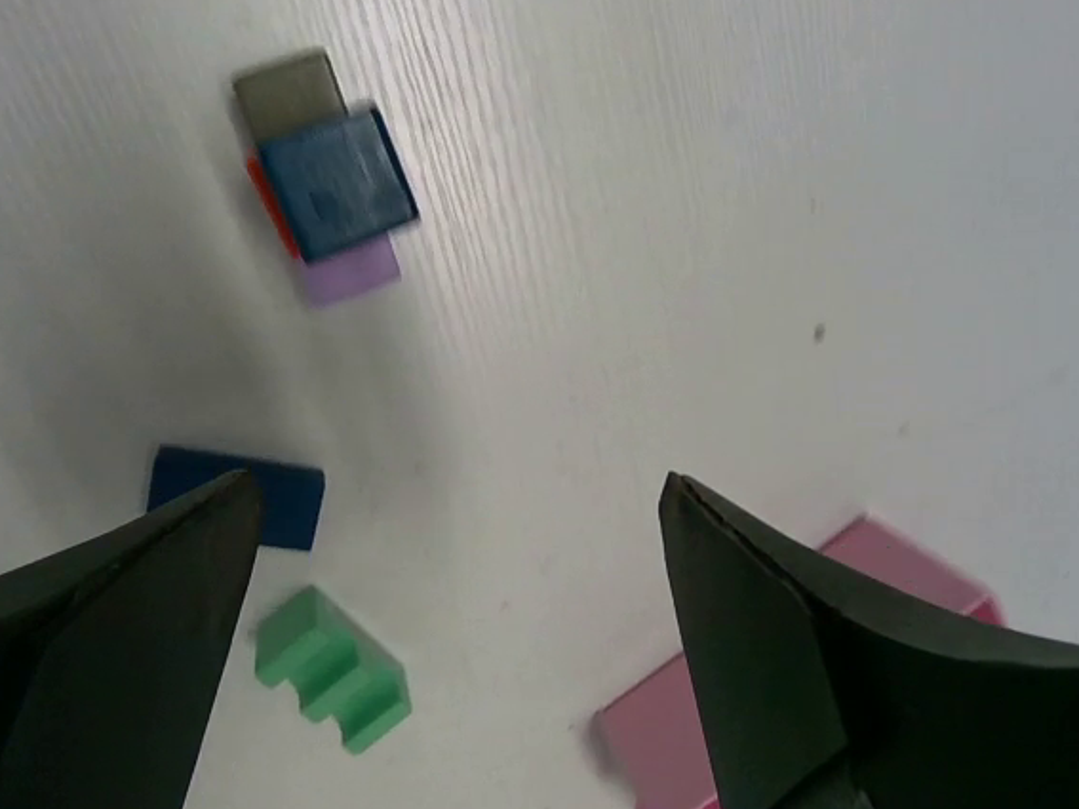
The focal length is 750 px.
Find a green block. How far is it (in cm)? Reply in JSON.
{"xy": [345, 680], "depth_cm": 28.7}
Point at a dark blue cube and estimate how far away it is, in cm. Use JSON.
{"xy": [335, 176], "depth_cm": 17.0}
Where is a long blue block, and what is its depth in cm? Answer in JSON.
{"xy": [294, 490], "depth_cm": 27.3}
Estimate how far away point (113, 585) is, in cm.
9.2
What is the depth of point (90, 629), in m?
0.087
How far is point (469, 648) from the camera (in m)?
0.330
